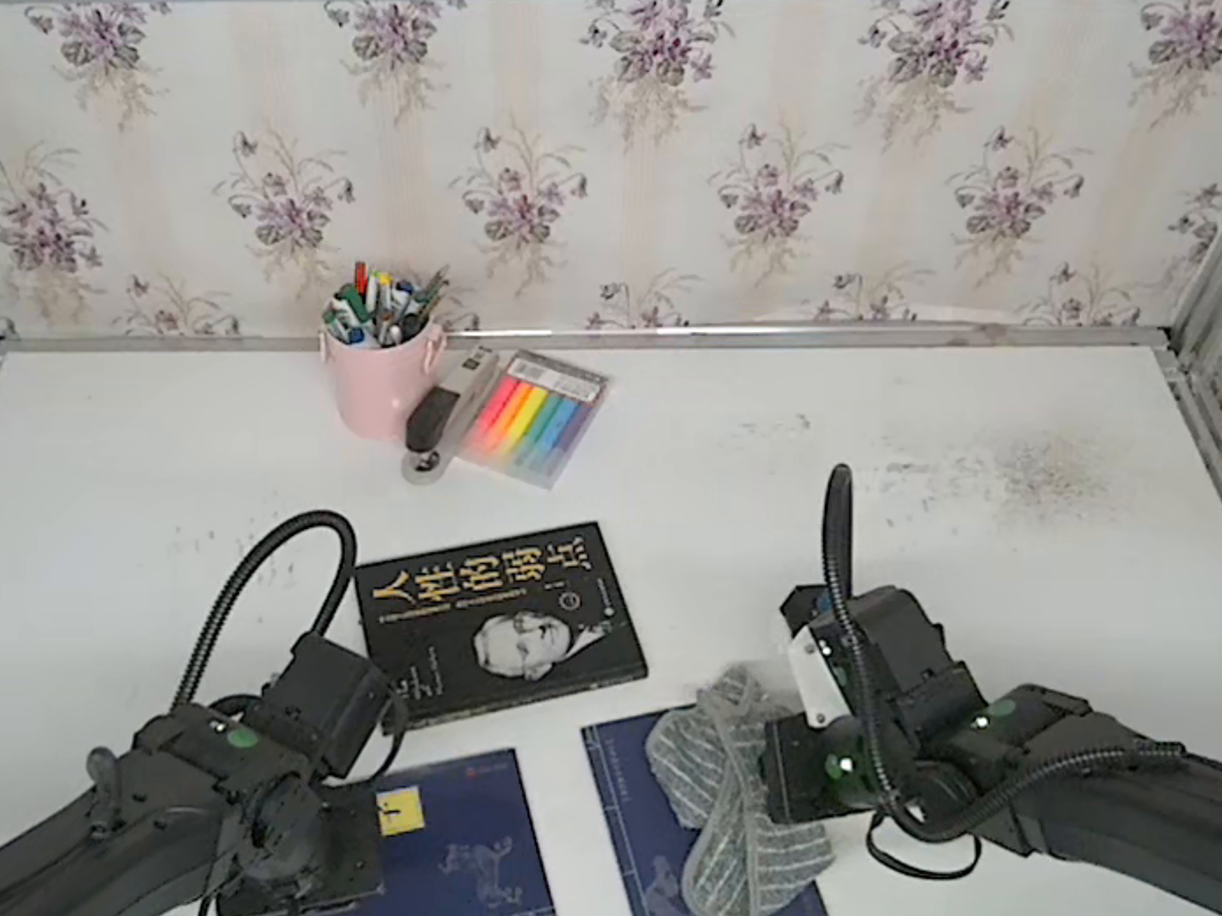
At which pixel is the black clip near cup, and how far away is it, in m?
(422, 459), 1.127 m
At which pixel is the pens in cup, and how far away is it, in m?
(371, 308), 1.128 m
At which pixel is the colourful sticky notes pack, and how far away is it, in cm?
(531, 419), 116.5 cm
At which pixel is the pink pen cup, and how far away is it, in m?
(377, 385), 1.127 m
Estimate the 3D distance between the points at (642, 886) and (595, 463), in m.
0.395
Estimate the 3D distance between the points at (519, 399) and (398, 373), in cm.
12.8
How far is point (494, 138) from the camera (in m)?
1.130
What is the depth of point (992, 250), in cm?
123.3
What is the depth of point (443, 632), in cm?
101.7
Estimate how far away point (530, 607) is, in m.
1.031
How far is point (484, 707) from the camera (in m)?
0.981
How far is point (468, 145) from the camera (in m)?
1.138
